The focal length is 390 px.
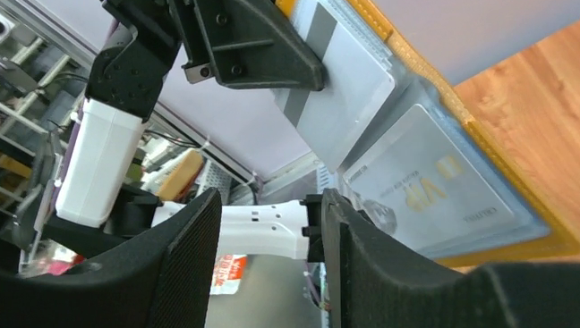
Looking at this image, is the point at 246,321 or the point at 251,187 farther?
the point at 251,187

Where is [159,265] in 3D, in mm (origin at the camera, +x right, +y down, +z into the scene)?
(-27, 21, 81)

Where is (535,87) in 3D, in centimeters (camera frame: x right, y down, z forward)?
(36.2, -11.3, 56.1)

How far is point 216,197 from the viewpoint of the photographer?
0.460 feet

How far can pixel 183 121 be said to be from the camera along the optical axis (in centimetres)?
78.3

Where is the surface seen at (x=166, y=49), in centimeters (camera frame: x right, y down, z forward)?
(-10.0, -9.3, 30.8)

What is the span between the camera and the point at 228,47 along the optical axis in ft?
0.702

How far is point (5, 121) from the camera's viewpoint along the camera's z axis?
143.87 inches

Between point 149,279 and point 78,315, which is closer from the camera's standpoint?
point 78,315

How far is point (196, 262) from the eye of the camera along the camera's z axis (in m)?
0.113

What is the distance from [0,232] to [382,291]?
468.8 centimetres

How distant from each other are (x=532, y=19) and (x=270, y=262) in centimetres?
60.9

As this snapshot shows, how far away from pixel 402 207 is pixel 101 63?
0.854 feet

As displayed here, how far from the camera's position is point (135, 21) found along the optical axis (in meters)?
0.290

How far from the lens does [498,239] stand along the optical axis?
143 mm

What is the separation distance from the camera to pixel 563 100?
52.0 centimetres

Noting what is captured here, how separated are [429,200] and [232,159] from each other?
718 millimetres

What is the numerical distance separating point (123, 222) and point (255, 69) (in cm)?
33.0

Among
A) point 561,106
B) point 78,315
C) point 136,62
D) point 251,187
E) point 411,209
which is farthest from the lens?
point 251,187

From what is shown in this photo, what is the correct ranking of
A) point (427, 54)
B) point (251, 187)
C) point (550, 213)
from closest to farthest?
point (550, 213)
point (427, 54)
point (251, 187)

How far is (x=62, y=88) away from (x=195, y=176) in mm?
3876

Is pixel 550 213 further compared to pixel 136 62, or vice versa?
pixel 136 62

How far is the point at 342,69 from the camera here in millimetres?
164
